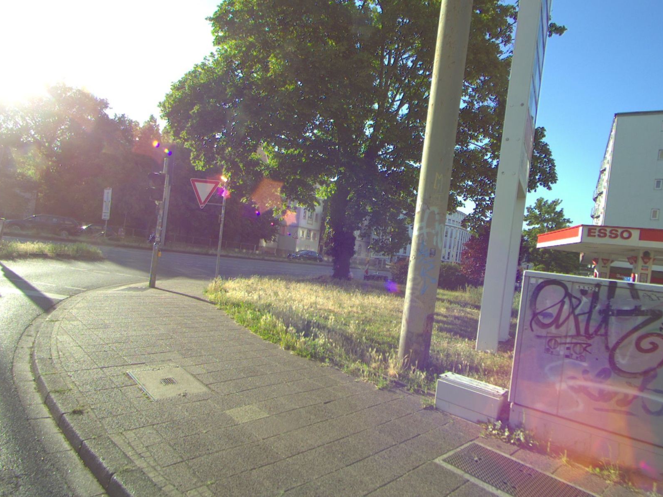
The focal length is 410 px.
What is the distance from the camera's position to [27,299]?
24.3 ft

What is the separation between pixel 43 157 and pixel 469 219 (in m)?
60.4

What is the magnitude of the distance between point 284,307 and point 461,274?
52.3 ft

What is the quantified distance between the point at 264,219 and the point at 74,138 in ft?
93.7

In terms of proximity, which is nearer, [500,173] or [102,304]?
[500,173]

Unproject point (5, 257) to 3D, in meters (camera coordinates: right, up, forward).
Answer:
(-10.91, -0.29, 13.41)

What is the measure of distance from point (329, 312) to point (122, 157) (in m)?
44.4

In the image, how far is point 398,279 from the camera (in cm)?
2383

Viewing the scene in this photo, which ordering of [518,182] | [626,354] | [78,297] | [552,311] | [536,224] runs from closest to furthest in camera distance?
[626,354] → [552,311] → [518,182] → [78,297] → [536,224]

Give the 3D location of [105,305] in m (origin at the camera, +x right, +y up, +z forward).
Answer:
(-4.09, -1.00, 7.27)

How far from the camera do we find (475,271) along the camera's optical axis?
18.3 m

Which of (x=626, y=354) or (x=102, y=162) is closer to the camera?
(x=626, y=354)

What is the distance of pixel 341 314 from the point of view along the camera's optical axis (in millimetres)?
7962

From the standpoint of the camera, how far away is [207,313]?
7503 mm

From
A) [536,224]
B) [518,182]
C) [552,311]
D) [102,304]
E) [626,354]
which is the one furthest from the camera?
[536,224]

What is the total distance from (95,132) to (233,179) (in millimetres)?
42182

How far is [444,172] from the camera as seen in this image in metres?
4.87

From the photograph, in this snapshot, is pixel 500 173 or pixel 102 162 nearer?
pixel 500 173

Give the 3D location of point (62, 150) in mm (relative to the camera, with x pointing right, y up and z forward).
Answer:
(-32868, 11444, 49399)

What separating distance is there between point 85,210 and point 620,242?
44601 mm

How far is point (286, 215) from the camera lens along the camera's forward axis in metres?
15.2

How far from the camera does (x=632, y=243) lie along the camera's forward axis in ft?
70.1

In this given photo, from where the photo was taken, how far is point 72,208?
46.9m
